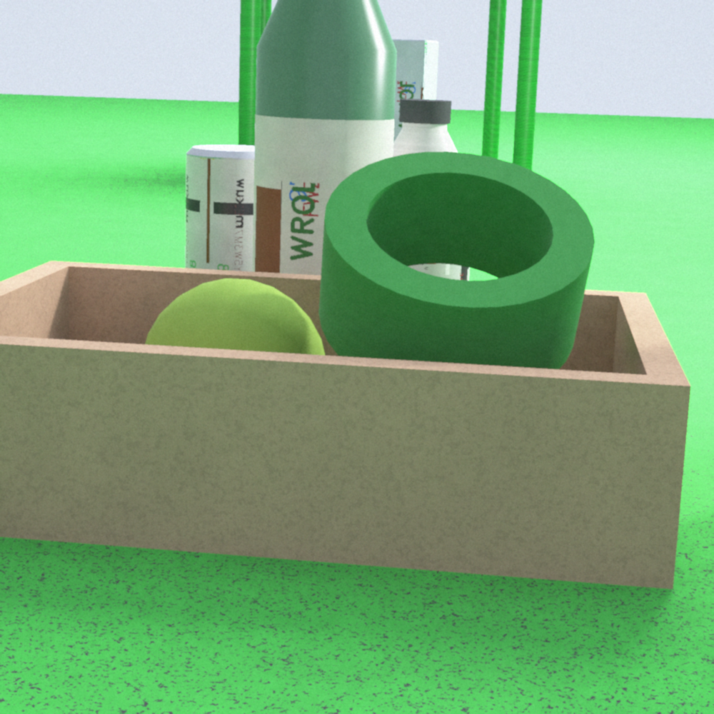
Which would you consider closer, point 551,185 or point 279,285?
point 551,185

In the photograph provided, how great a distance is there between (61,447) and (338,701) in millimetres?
168

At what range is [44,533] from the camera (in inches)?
20.59

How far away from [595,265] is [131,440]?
842mm

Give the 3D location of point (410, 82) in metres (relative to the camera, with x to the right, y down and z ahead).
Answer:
(0.035, -0.179, 0.903)

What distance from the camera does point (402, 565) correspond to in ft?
1.667

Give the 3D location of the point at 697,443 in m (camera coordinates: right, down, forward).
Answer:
(0.170, 0.043, 0.692)

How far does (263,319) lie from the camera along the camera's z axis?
0.586 metres

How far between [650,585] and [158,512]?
18.2cm

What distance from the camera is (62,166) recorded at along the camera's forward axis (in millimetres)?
2147

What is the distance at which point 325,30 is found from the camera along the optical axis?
71.5cm

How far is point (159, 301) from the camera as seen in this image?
0.692 meters

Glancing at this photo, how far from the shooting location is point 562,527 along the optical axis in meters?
0.497

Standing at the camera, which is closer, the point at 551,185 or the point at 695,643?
the point at 695,643

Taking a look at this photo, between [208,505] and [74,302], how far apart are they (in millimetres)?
221

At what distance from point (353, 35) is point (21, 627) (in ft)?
1.274

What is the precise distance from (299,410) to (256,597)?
69mm

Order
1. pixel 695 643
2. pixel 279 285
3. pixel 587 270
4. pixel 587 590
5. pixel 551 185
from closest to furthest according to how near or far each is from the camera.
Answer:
1. pixel 695 643
2. pixel 587 590
3. pixel 587 270
4. pixel 551 185
5. pixel 279 285

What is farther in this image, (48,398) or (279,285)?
(279,285)

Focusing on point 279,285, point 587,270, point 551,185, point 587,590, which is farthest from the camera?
point 279,285

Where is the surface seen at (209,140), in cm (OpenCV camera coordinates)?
(-30.7, -45.2, 288.6)

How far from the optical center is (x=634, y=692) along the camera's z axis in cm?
41.4

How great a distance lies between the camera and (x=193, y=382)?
19.82 inches
